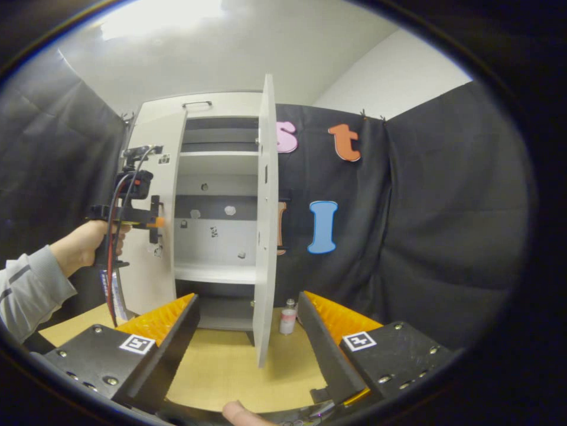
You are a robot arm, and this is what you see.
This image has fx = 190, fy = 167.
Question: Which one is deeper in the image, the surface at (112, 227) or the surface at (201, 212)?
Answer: The surface at (201, 212) is further away.

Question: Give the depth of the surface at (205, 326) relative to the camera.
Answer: Estimated at 49.7 cm.

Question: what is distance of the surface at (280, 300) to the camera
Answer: 94.1 cm from the camera.

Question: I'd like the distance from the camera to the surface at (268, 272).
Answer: I'd estimate 32.1 cm.

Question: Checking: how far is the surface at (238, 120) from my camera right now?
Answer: The depth is 60.4 cm.

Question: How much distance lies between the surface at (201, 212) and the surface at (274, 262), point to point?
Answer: Estimated: 61.2 cm.

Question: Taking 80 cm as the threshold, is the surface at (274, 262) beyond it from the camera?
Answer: No

